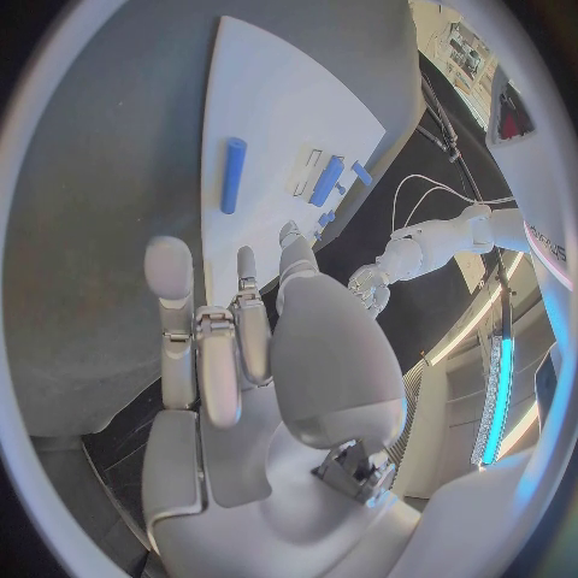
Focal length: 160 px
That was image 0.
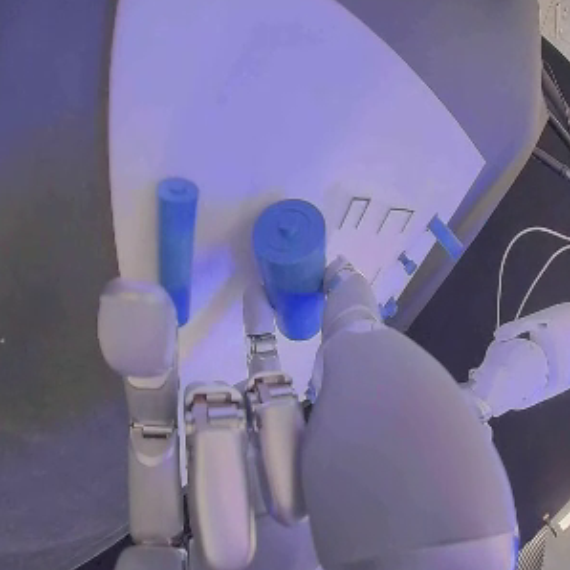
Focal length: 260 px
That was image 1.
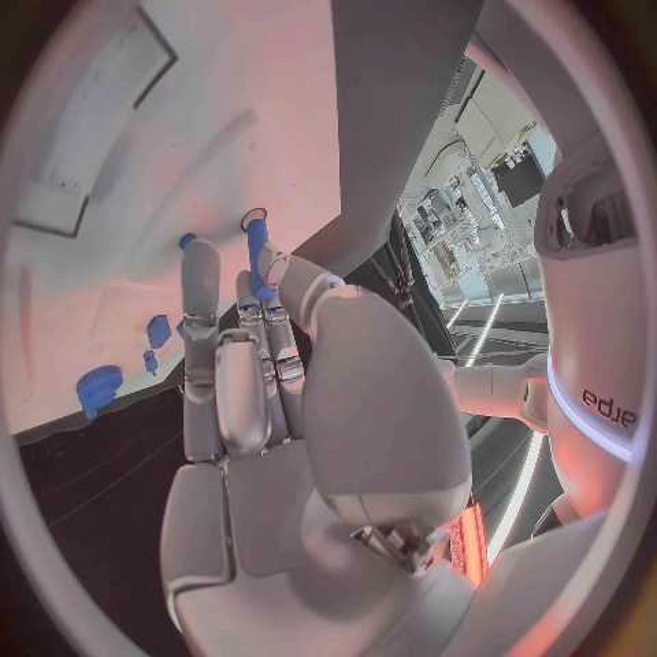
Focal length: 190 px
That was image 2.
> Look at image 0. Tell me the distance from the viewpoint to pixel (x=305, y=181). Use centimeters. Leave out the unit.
18.3
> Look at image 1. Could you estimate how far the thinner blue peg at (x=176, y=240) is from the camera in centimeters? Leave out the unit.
8.6
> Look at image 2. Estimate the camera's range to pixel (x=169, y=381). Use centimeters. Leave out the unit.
30.7
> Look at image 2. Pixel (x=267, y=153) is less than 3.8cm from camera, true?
no
